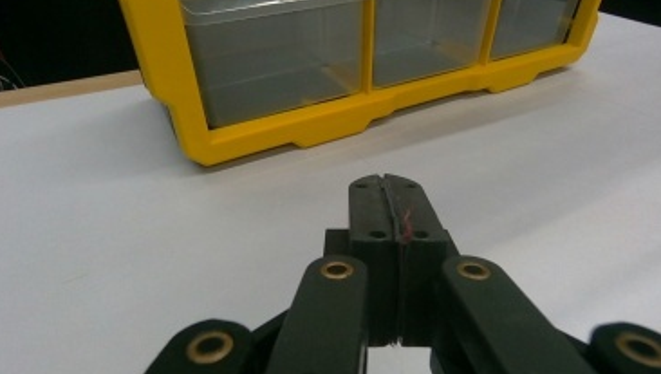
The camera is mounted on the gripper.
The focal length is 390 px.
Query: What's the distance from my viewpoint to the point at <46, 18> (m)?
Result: About 1.24 meters from the camera.
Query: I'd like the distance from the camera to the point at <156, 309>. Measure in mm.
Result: Close to 177 millimeters.
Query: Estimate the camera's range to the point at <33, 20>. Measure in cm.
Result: The point at <33, 20> sits about 123 centimeters away.
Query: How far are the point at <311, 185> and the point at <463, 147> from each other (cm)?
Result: Around 12 centimeters, point to point.
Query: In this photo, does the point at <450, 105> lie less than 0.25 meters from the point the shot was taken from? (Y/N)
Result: N
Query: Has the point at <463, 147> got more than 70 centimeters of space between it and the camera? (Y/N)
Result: N
